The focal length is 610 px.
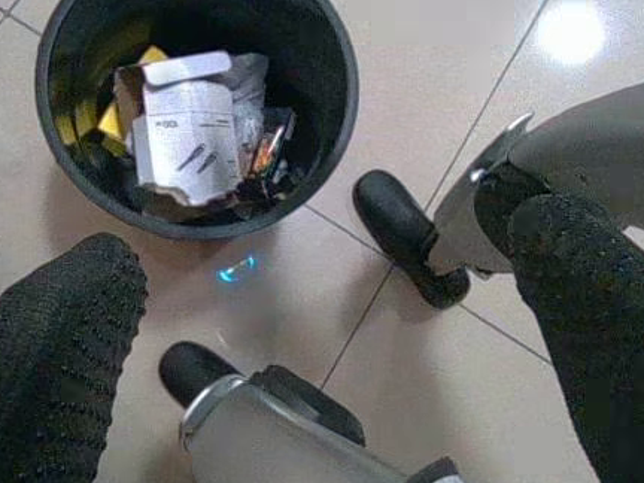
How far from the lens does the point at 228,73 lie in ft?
1.898

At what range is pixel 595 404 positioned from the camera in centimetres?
7.9

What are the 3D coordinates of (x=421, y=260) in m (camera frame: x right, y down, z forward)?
(0.110, 0.020, 0.687)

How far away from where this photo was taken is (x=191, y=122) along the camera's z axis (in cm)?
54.6

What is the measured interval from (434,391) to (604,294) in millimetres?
654

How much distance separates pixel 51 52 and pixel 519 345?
58.4cm

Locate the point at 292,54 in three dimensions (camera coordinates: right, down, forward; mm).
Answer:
(-27, -172, 549)

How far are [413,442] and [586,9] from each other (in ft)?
1.900

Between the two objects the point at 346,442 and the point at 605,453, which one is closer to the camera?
the point at 605,453

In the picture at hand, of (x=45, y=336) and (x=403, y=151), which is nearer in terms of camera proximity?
(x=45, y=336)

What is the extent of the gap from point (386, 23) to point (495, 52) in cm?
14.2

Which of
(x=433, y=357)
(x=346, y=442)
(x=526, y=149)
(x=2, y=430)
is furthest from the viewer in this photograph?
(x=433, y=357)

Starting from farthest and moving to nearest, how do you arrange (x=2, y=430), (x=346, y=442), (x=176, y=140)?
(x=176, y=140) → (x=346, y=442) → (x=2, y=430)

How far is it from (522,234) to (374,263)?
608mm

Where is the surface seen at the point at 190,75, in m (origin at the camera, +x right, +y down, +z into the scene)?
(-0.121, -0.153, 0.543)

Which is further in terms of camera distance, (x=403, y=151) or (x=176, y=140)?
(x=403, y=151)

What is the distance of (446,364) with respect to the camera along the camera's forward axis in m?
0.712

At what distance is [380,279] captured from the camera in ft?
2.321

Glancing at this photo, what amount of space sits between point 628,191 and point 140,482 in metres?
0.556

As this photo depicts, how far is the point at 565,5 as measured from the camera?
779 mm

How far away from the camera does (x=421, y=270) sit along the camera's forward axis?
2.265 ft

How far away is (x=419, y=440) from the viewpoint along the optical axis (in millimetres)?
699

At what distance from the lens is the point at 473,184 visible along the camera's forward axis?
44.6 cm
